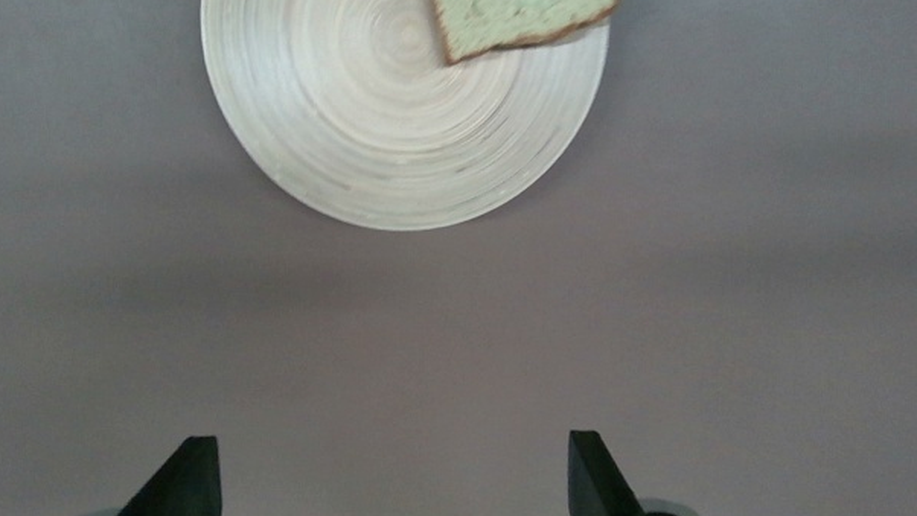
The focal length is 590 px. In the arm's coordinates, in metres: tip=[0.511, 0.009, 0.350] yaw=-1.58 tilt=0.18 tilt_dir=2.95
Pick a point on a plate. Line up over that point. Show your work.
Plate: at (337, 61)
Going straight down, the gripper lands at: (433, 192)
Gap right in the picture ≈ -0.075 m
Gap up in the picture ≈ 0.105 m
Picture right, in the arm's axes = (cos(yaw), sin(yaw)) = (cos(-1.58), sin(-1.58)) = (-0.009, -1.000)
Picture up, in the arm's axes = (-sin(yaw), cos(yaw)) = (1.000, -0.009)
Move = gap right × picture right + gap up × picture up = -0.075 × (-0.009, -1.000) + 0.105 × (1.000, -0.009) = (0.106, 0.074) m
Target = tip + move = (0.511, 0.009) + (0.106, 0.074) = (0.617, 0.083) m
Distance to move = √(0.106² + 0.074²) = 0.129 m
Already lined up (within 0.02 m)? 0.129 ≥ 0.02, so no
